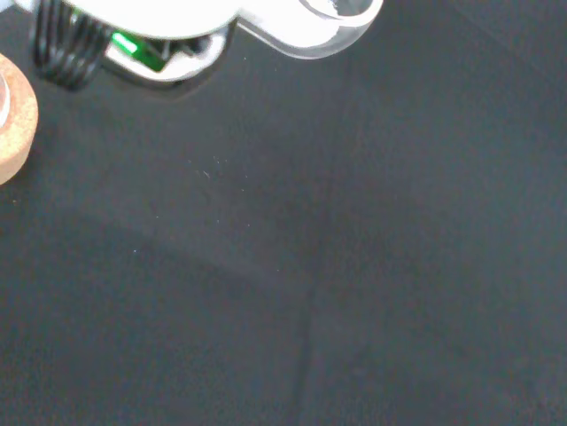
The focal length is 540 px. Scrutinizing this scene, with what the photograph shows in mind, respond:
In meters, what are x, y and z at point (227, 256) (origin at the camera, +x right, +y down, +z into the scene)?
(-0.038, 0.027, 0.348)

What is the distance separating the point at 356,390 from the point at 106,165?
0.709 feet

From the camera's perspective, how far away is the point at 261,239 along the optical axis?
0.367 meters

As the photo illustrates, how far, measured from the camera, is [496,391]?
432mm

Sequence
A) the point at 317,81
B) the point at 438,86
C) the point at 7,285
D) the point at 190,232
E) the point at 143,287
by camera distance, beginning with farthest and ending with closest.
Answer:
the point at 438,86, the point at 317,81, the point at 190,232, the point at 143,287, the point at 7,285

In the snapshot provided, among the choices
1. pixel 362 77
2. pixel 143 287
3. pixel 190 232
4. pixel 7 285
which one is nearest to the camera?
pixel 7 285

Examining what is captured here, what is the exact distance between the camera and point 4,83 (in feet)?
0.907

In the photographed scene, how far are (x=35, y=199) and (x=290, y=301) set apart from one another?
166mm

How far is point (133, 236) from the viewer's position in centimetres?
31.9

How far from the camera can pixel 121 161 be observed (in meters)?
0.333

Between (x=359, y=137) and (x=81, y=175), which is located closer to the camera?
(x=81, y=175)

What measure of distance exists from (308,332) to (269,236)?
6.9 cm

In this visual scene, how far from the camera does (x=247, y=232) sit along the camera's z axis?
0.363 m

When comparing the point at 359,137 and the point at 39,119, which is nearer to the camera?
the point at 39,119

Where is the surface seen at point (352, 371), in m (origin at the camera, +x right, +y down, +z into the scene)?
(0.044, 0.106, 0.366)

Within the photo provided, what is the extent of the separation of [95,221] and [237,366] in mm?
119

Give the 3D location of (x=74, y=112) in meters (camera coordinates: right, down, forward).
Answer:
(-0.127, -0.061, 0.329)

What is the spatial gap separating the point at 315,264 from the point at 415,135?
0.188 meters

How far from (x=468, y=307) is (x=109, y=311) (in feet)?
0.961

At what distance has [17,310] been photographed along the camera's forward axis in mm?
272

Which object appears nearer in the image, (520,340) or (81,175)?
(81,175)

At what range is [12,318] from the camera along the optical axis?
0.886 ft

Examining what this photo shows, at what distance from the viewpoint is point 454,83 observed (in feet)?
1.877
